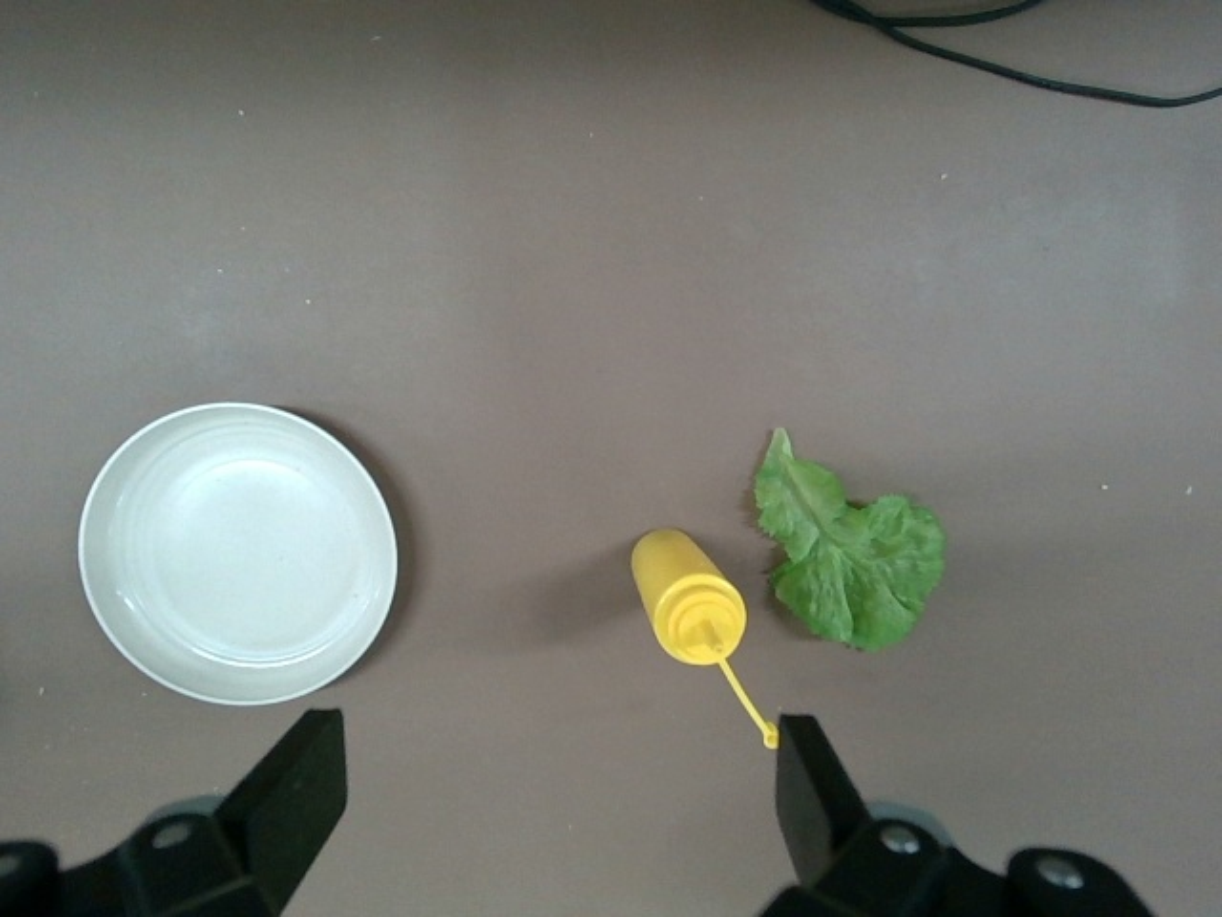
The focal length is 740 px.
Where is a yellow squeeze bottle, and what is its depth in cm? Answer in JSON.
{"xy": [694, 606], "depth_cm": 36.6}
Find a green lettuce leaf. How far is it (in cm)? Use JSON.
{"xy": [860, 574], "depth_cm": 50.9}
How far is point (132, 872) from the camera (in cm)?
9.8
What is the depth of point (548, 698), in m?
0.52
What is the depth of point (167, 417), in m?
0.46
